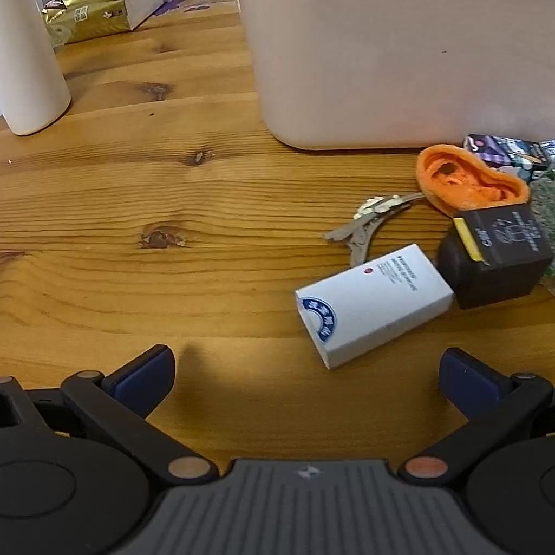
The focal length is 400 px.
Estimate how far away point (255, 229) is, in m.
0.206
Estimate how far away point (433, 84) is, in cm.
18.8
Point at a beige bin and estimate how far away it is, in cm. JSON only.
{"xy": [387, 33], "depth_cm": 16.3}
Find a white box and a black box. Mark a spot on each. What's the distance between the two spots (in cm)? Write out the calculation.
White box: pixel (369, 304), depth ≈ 16.1 cm
Black box: pixel (496, 253), depth ≈ 15.4 cm
Offset in the image plane ≈ 5.7 cm
Depth offset = 16.1 − 15.4 = 0.7 cm
Straight-line distance = √(offset in the image plane² + depth offset²) = √(5.7² + 0.7²) = 5.7 cm
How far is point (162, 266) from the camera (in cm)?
19.4
